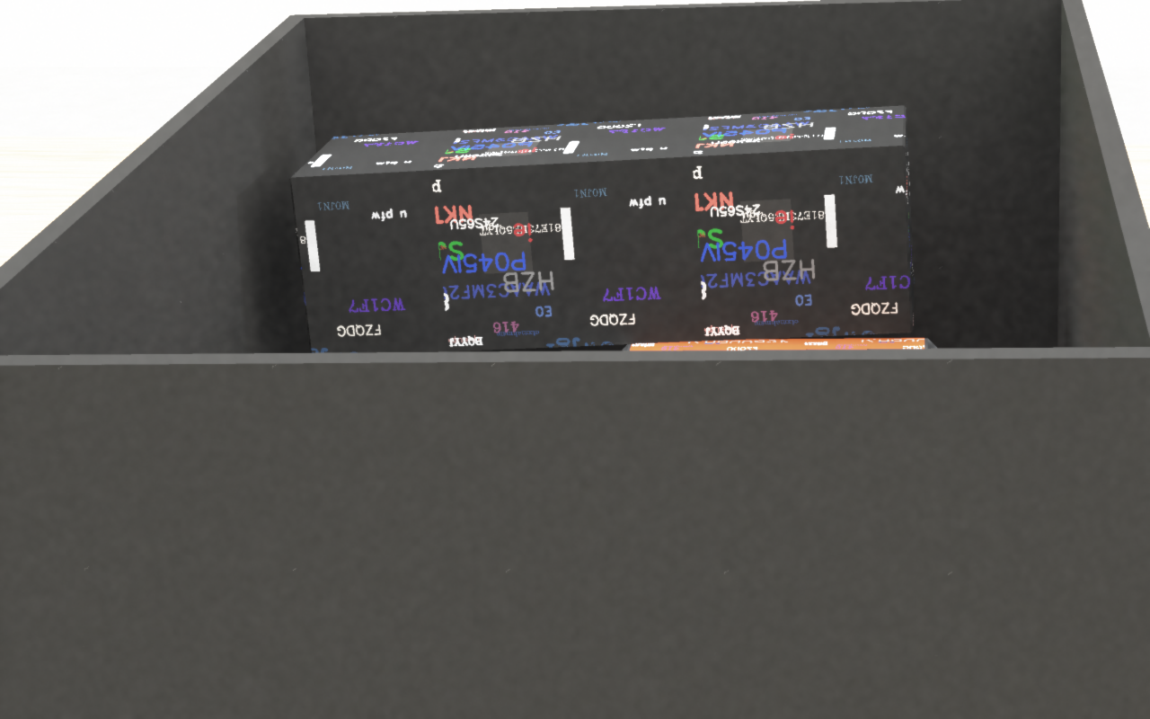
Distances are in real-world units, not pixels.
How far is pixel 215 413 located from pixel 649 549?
10.6 cm

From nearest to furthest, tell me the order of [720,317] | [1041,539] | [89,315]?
[1041,539], [89,315], [720,317]

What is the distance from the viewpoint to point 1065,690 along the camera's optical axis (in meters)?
0.571

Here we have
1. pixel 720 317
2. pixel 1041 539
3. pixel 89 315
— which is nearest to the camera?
pixel 1041 539

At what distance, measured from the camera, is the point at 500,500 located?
574 mm

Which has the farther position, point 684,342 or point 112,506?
point 684,342

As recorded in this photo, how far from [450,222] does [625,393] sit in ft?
0.974

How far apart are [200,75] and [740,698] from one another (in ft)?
16.579

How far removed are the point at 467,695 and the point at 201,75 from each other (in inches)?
198.13

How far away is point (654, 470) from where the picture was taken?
0.566m

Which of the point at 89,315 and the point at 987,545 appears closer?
the point at 987,545

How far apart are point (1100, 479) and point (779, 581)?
77 mm

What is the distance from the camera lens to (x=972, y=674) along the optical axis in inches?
22.56

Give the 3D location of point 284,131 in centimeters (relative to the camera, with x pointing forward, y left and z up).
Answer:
(91.8, 10.8, 8.5)

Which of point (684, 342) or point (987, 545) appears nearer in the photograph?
point (987, 545)

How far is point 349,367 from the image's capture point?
1.862 feet

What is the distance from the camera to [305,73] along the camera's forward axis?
949mm

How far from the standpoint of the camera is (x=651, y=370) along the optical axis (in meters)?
0.558

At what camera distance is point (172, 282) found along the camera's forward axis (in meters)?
0.781

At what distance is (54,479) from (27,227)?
2.484 ft

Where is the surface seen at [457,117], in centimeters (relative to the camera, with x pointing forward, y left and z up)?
(95.4, 4.5, 9.3)

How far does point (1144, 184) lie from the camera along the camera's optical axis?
1.280 meters

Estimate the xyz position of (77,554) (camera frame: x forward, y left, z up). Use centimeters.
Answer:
(59.3, 11.9, -4.7)
